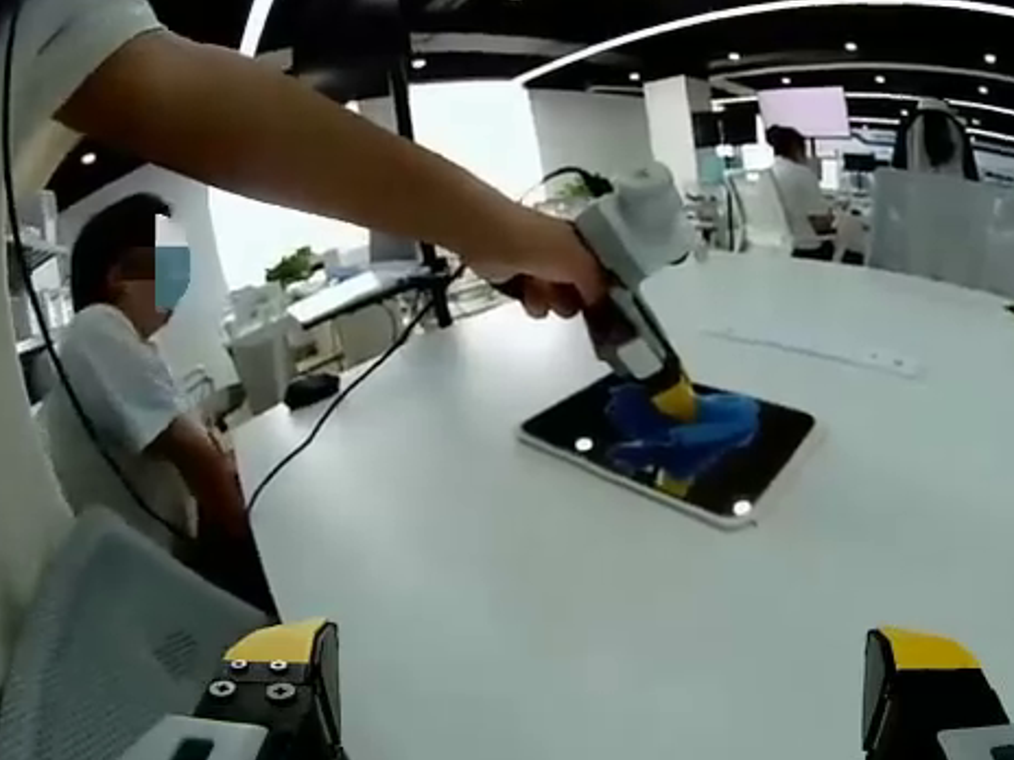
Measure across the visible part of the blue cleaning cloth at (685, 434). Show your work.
True span ≈ 10.8 cm
Edges: (617, 428), (750, 441)
Span in pixels = sqrt((750 - 617)^2 + (441 - 428)^2) = 134 px
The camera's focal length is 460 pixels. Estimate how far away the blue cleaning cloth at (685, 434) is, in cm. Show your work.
Depth = focal length * true span / span in pixels = 460 * 10.8 / 134 = 37.1 cm
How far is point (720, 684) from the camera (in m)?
0.18
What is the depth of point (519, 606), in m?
0.25
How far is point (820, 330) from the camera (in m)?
0.55
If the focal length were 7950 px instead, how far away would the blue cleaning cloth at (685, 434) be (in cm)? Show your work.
Depth = focal length * true span / span in pixels = 7950 * 10.8 / 134 = 640.7 cm
